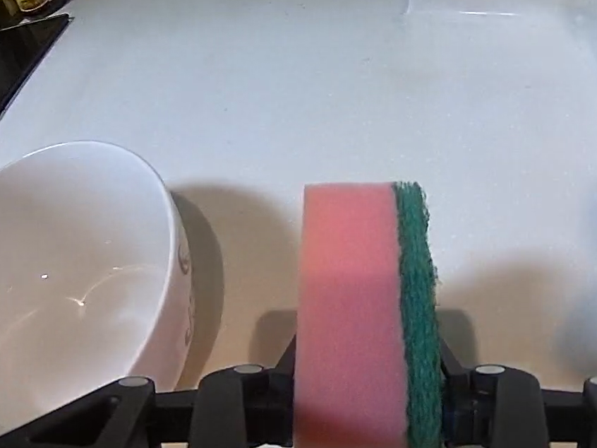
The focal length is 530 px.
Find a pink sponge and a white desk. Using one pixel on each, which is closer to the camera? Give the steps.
Pink sponge: at (356, 329), depth ~ 11.2 cm
White desk: at (314, 61), depth ~ 36.3 cm
Compare the depths: 11.2 < 36.3
Answer: pink sponge
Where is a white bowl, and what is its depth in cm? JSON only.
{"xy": [32, 273], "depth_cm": 22.8}
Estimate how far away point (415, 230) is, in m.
0.12
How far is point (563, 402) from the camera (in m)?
0.09
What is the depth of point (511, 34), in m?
0.36
